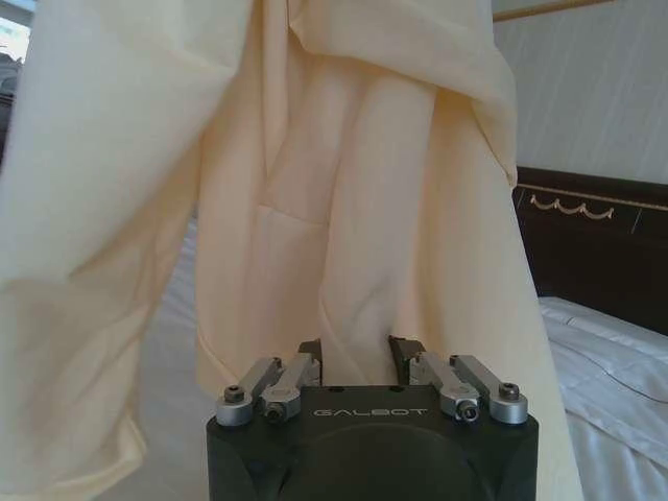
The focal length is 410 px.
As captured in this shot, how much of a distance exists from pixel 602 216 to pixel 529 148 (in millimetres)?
500

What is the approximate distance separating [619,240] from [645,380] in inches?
39.13

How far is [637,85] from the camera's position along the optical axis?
5.422 feet

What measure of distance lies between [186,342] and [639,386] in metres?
0.812

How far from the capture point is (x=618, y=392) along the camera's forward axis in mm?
732

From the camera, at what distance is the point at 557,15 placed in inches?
76.41

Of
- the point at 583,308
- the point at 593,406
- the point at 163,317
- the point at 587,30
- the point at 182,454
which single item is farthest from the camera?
the point at 587,30

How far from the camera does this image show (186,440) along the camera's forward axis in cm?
36.2

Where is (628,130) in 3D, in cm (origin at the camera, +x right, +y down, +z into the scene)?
(118.6, -50.7, 165.5)

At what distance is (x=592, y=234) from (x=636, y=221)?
0.508 ft

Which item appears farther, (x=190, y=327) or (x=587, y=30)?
(x=587, y=30)

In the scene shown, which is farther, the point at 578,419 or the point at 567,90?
the point at 567,90

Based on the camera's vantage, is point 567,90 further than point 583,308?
Yes

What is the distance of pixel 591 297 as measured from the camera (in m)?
1.652

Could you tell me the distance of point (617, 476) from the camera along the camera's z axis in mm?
519

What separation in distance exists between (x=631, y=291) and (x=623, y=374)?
0.930 meters

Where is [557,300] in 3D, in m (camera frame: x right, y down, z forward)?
(0.863, 0.172, 1.595)

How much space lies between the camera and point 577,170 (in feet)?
5.870

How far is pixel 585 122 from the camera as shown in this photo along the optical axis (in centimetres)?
178.7

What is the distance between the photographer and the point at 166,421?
1.238 ft

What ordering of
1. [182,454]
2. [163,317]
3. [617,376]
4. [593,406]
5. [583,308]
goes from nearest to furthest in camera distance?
[182,454] → [163,317] → [593,406] → [617,376] → [583,308]

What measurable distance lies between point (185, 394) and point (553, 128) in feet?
6.593

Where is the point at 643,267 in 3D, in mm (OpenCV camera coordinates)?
(1148, 44, 1526)
